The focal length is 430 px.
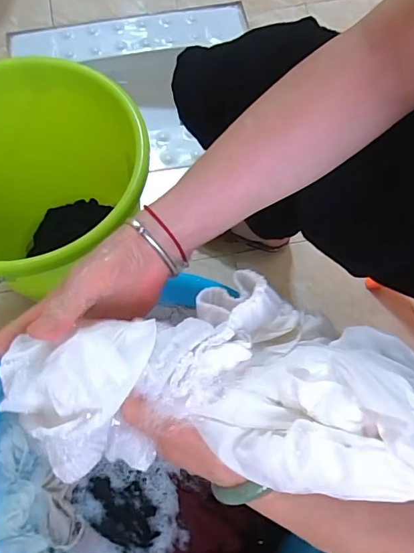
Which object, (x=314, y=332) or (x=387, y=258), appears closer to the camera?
(x=314, y=332)

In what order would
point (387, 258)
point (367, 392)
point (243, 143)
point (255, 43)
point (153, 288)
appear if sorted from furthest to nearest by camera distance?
point (387, 258)
point (255, 43)
point (153, 288)
point (243, 143)
point (367, 392)

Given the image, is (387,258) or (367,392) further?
(387,258)

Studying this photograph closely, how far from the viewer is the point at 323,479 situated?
0.243 meters

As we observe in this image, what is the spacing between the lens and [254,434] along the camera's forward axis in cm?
27.3

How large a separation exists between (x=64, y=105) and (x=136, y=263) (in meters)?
0.405

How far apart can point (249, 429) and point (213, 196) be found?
0.167 meters

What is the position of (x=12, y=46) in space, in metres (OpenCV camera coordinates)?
(-0.445, -0.522, 0.970)

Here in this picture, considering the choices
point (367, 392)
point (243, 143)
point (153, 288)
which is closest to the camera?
point (367, 392)

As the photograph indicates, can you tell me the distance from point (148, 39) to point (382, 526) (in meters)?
1.047

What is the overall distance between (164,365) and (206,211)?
0.395 ft

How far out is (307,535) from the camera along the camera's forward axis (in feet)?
0.925

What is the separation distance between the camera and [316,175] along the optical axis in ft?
1.102

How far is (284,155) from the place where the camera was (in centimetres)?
31.7

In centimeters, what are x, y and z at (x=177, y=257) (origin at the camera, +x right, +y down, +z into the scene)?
(-2.4, -1.5, 34.6)

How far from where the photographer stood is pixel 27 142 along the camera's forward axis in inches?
25.79

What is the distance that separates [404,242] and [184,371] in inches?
15.40

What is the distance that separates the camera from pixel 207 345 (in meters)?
0.281

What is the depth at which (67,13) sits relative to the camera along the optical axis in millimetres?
1000

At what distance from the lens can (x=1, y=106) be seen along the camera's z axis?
591 millimetres

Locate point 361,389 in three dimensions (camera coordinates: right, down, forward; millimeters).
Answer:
(84, 63, 235)

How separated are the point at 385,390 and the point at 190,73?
334 mm
